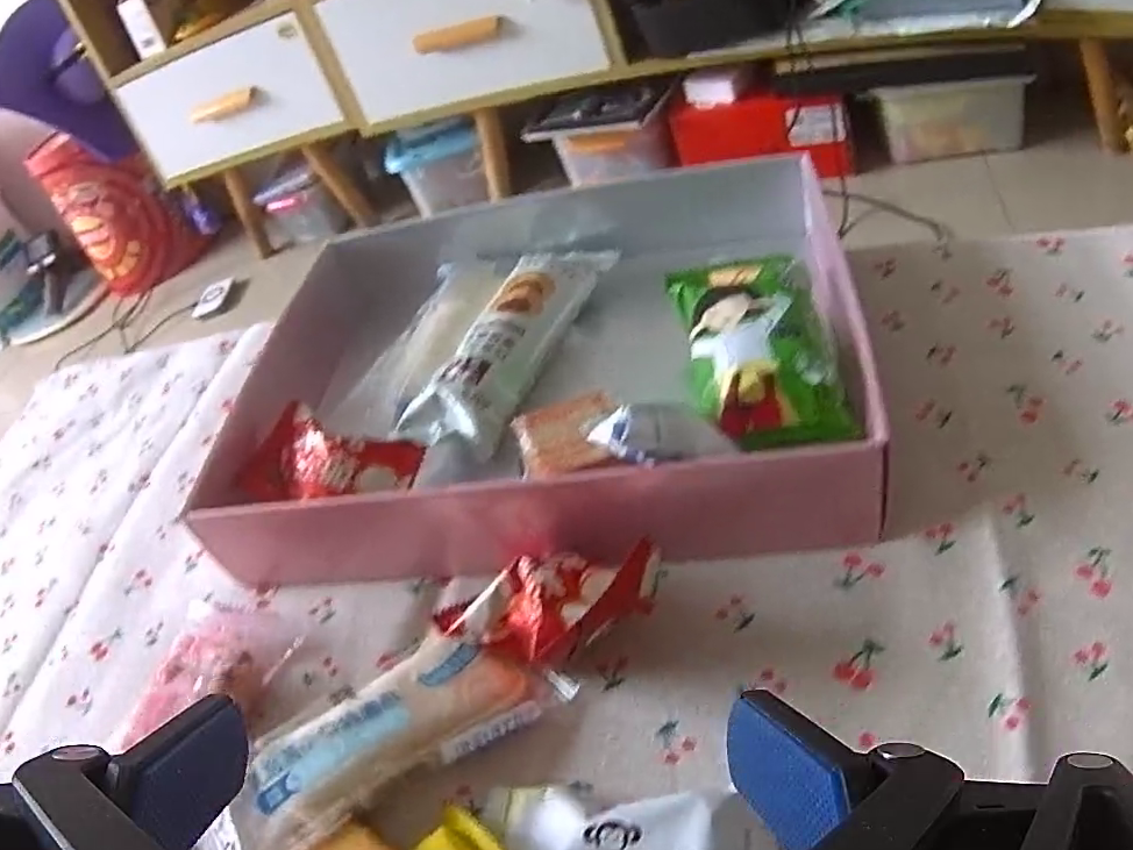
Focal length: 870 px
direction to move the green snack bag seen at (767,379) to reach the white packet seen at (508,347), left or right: left
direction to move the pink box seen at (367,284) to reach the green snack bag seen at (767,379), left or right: right
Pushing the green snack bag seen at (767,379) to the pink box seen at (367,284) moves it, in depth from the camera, farther
